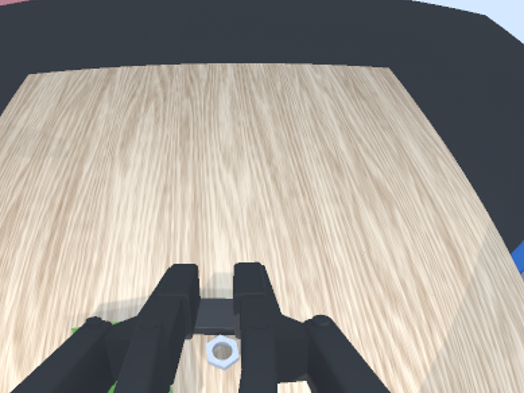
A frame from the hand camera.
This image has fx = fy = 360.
By how much should the gripper move forward to bring its tips level with the nut @ <225, 343>?
Answer: About 20 cm
Move the end effector until it points at the box @ <214, 316> — how far in each direction, sideways and vertical?
Answer: Left by 2 cm; down by 13 cm
Q: in the gripper frame, how should the end effector translate to align with pixel <53, 310>?
Answer: Left by 21 cm; down by 15 cm
How far away from the viewer does pixel <53, 310> sit?
Answer: About 36 cm
Give me the fingertip distance to pixel <82, 300>.
Answer: About 33 cm
